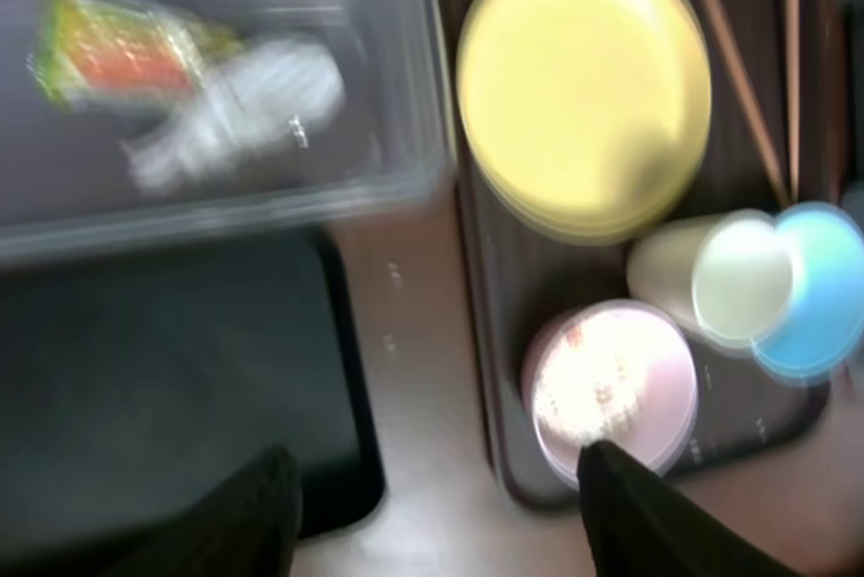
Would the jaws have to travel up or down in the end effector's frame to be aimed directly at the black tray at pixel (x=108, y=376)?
In the gripper's frame, the vertical direction toward the black tray at pixel (x=108, y=376) is down.

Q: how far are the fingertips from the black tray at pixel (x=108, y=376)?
Distance from the claw tips to the black tray at pixel (x=108, y=376) is estimated at 29.0cm.

